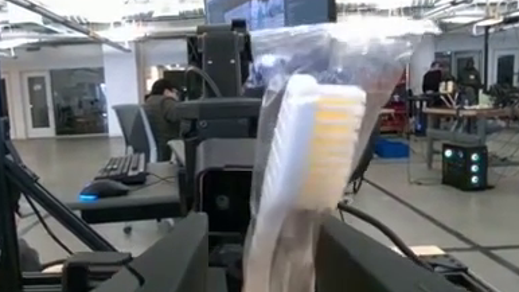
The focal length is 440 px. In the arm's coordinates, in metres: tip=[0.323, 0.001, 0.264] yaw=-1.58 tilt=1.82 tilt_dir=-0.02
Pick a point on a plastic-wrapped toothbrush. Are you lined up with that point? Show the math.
Plastic-wrapped toothbrush: pixel (319, 121)
Where the gripper would land if lowered vertically: (261, 248)
Offset right in the image: about 0.012 m
Offset up in the image: about -0.012 m (measured parallel to the ground, though from here the point appears above the landing spot)
Image right, in the arm's axes = (cos(yaw), sin(yaw)) = (cos(-1.58), sin(-1.58)) = (-0.009, -1.000)
Image up, in the arm's axes = (-sin(yaw), cos(yaw)) = (1.000, -0.009)
Move = offset right * image right + offset up * image up = 0.012 * (-0.009, -1.000) + (-0.012) * (1.000, -0.009) = (-0.012, -0.012) m
Goal = tip + move = (0.323, 0.001) + (-0.012, -0.012) = (0.311, -0.011) m
Length of the move = sqrt((-0.012)^2 + (-0.012)^2) = 0.017 m
Lined up (within 0.02 m)? 0.017 < 0.02, so yes
